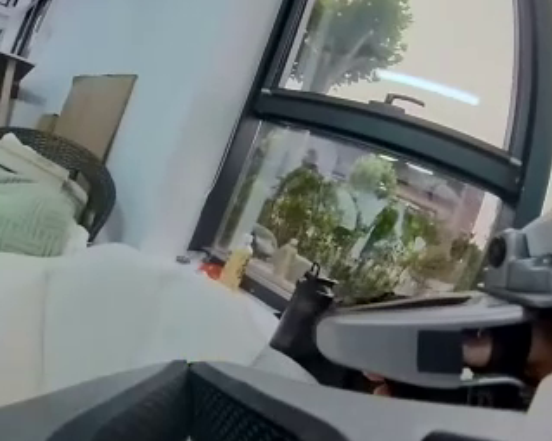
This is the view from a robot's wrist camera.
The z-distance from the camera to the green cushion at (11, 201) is 376 millimetres.
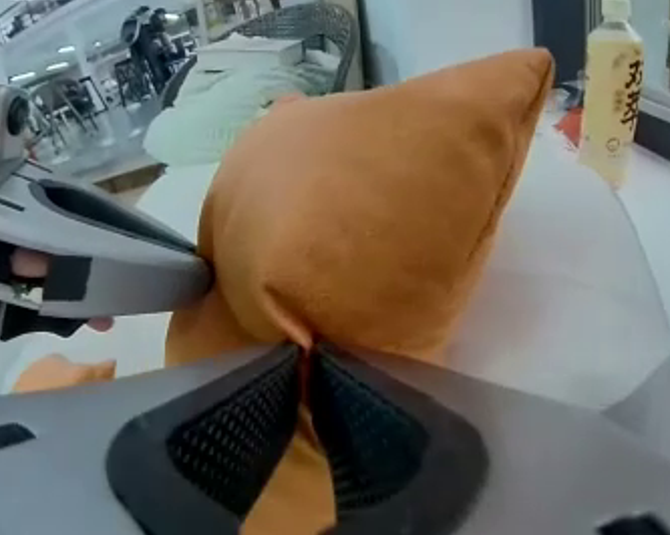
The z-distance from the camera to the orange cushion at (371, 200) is 105 millimetres.
